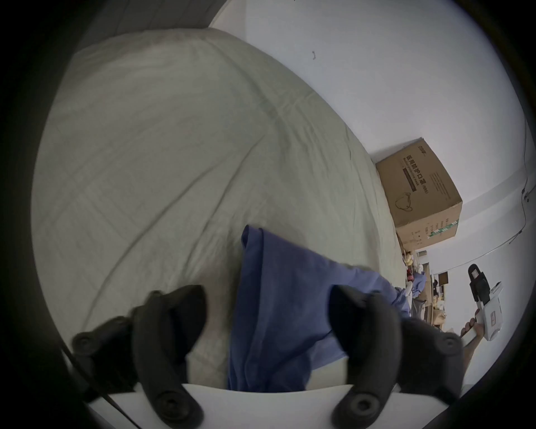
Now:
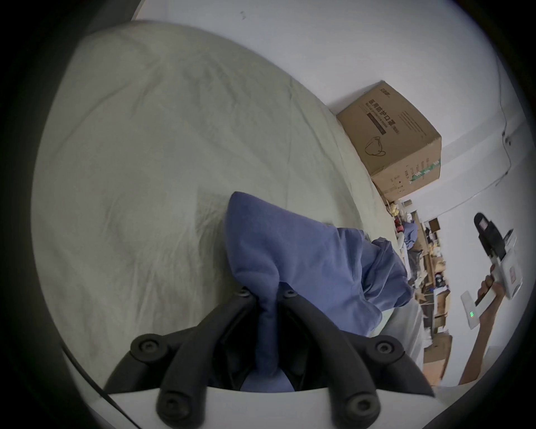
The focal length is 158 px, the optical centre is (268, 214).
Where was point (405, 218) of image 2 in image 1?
[417, 269]
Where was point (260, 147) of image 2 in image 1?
[347, 217]
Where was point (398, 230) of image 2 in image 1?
[408, 279]
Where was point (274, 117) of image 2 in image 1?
[349, 186]
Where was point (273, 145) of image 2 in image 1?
[351, 215]
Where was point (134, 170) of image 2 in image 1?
[304, 234]
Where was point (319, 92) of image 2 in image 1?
[365, 141]
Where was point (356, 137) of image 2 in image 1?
[389, 189]
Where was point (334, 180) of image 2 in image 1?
[375, 239]
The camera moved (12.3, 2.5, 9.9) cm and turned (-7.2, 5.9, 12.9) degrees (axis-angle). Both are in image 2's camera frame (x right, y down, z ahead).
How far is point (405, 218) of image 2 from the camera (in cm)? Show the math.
Same point in image 1: (417, 269)
Lens distortion: too large to triangulate
Depth by eye ≈ 92.1 cm
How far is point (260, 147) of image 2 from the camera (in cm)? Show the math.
Same point in image 1: (347, 217)
Lens distortion: too large to triangulate
Depth by eye ≈ 18.7 cm
